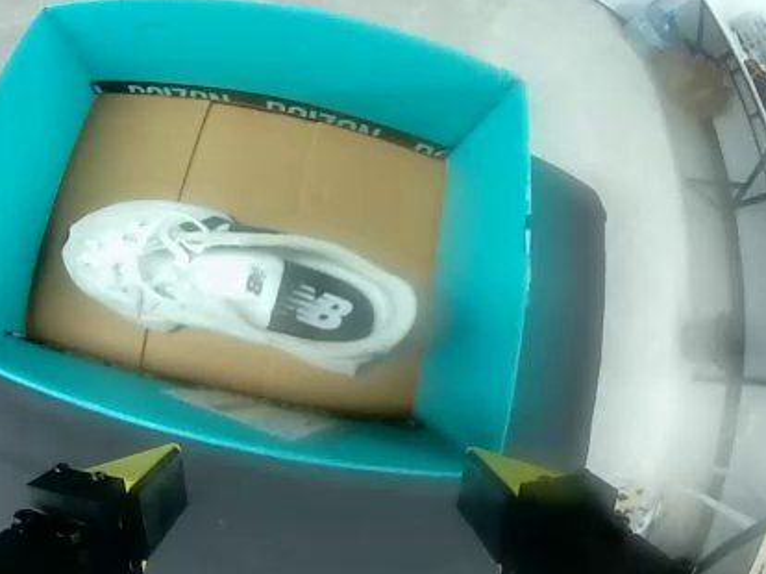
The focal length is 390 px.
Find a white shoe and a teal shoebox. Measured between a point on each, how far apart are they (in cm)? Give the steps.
White shoe: at (169, 265), depth: about 25.6 cm
Teal shoebox: at (296, 56), depth: about 26.6 cm
Gap across the image: about 19.3 cm
Depth gap = 26.6 - 25.6 = 1.0 cm
Distance = sqrt(gap across the image^2 + depth gap^2) = sqrt(19.3^2 + 1.0^2) = 19.3 cm
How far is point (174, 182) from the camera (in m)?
0.340
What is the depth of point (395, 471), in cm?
19.8
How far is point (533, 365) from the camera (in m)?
0.385
